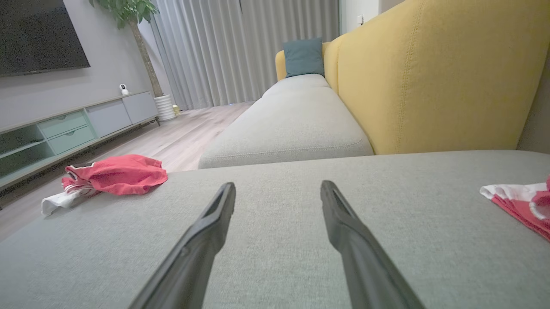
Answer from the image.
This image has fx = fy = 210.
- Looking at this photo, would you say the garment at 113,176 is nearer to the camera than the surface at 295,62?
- yes
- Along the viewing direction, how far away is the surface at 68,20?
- Its depth is about 209.9 cm.
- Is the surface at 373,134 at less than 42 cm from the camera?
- no
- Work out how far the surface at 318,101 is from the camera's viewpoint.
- I'd estimate 103.1 cm.
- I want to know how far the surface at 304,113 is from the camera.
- I'd estimate 83.1 cm.
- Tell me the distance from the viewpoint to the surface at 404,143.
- 52.4 cm, roughly.
